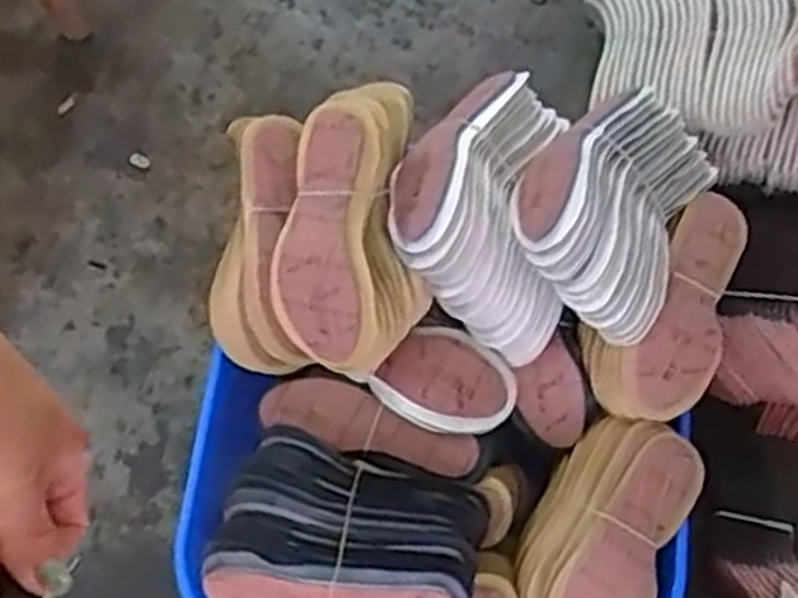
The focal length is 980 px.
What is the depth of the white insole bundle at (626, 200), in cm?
103.5
